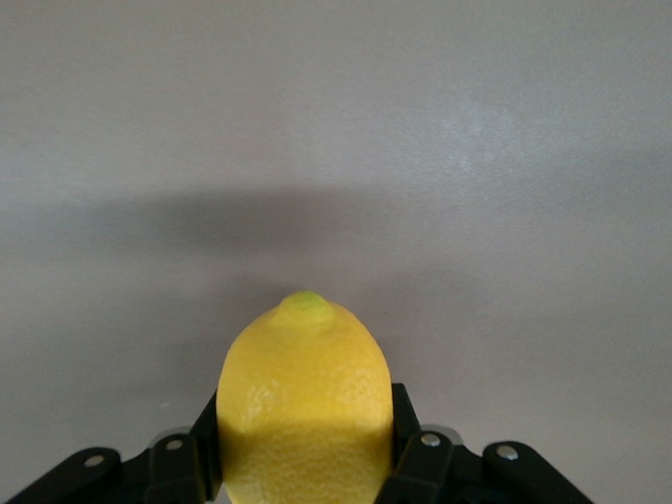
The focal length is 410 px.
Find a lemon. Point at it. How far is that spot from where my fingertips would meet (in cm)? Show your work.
Where the fingertips would meet: at (311, 401), depth ≈ 16.4 cm
Lemon: at (305, 393), depth ≈ 11.6 cm
Ahead = object depth - fingertip depth = 11.6 - 16.4 = -4.8 cm
Right of the fingertips ≈ 0.1 cm
Down from the fingertips ≈ -2.0 cm
Total distance = sqrt(ahead^2 + right^2 + down^2) = sqrt((-4.8)^2 + 0.1^2 + (-2.0)^2) = 5.2 cm
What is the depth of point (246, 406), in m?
0.12
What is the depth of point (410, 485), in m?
0.09
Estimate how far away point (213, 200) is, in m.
0.20
